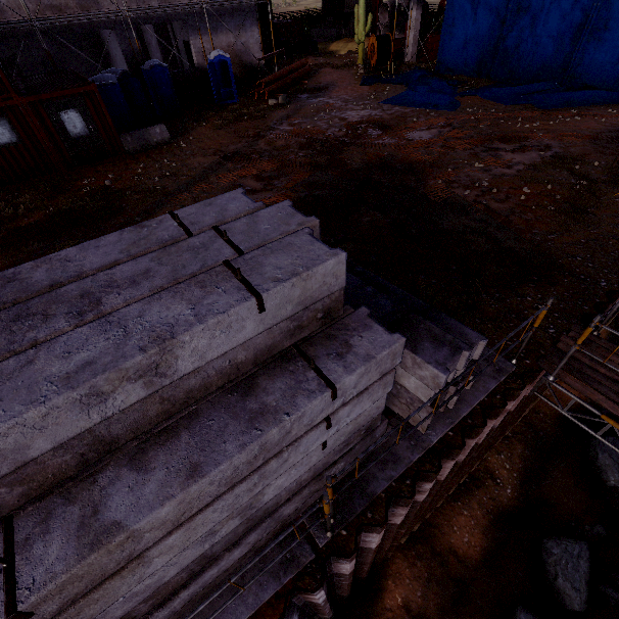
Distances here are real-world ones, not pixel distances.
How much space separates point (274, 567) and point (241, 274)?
3.36 m

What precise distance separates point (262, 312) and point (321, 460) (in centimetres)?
190

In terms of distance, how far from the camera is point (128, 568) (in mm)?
2294

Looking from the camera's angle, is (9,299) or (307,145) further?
(307,145)

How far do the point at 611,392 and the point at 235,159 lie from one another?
42.3 ft

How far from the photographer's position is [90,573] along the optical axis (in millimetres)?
2108

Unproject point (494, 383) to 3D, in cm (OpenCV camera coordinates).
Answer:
(290, 115, 512)

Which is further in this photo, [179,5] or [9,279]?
[179,5]

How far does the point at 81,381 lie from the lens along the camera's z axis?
6.69ft

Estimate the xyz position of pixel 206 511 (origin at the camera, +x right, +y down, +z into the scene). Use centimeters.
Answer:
(-79, 154, 252)

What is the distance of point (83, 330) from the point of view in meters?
2.36

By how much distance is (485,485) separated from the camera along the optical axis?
9687 mm

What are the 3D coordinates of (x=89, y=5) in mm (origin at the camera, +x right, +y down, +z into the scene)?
(-10924, -15096, 16129)

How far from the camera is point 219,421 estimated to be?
260 centimetres

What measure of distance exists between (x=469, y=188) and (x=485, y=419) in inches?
299

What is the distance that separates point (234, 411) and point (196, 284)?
1067 mm

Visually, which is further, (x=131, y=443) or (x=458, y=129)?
(x=458, y=129)

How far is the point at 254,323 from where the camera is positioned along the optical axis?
2606 mm

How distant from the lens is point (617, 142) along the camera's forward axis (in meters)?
11.4

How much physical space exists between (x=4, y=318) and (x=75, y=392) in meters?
1.12

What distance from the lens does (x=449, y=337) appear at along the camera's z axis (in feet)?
13.0

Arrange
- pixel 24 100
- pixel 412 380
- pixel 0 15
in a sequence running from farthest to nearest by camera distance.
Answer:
pixel 0 15 → pixel 24 100 → pixel 412 380

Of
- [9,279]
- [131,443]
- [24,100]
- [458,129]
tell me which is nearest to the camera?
[131,443]
